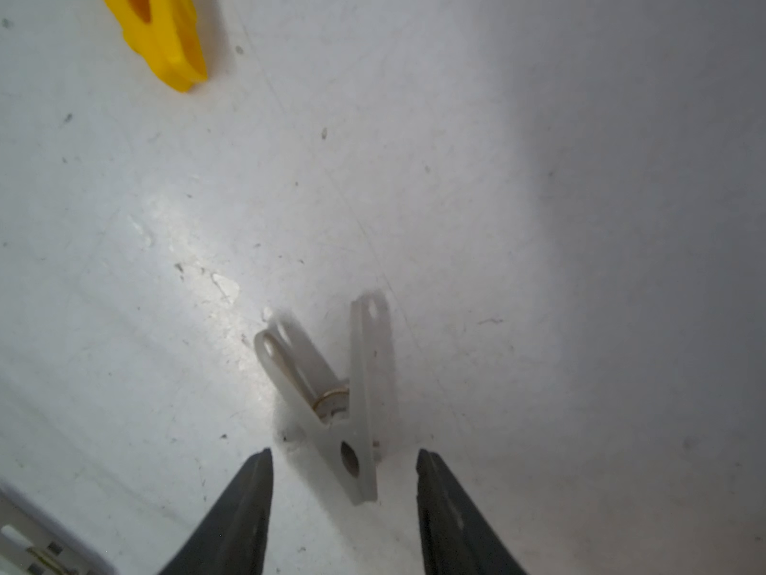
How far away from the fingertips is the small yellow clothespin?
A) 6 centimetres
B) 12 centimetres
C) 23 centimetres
B
